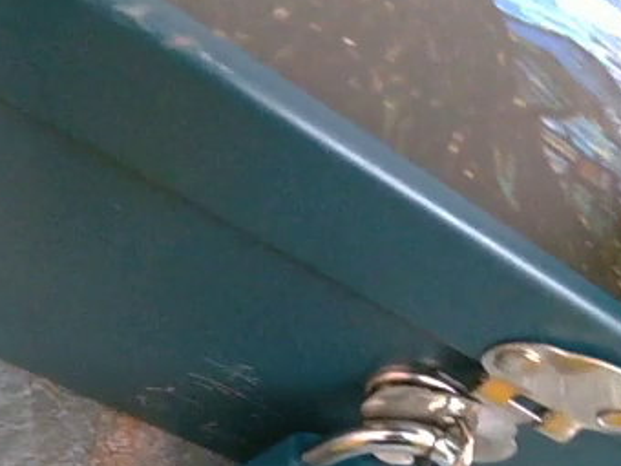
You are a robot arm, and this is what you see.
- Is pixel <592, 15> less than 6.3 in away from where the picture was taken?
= yes
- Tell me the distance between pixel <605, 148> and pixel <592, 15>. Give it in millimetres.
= 23
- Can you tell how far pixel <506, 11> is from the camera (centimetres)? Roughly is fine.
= 8
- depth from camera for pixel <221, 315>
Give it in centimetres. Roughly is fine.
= 9
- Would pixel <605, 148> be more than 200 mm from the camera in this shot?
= no
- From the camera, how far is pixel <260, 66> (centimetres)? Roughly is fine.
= 6
